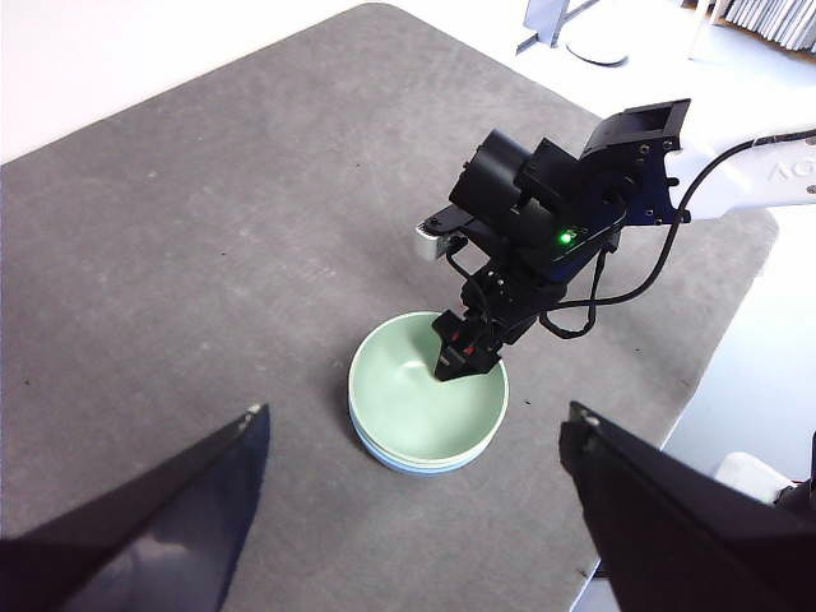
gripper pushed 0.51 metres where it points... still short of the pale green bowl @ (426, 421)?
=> nope
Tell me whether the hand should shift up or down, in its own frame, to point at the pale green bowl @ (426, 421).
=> down
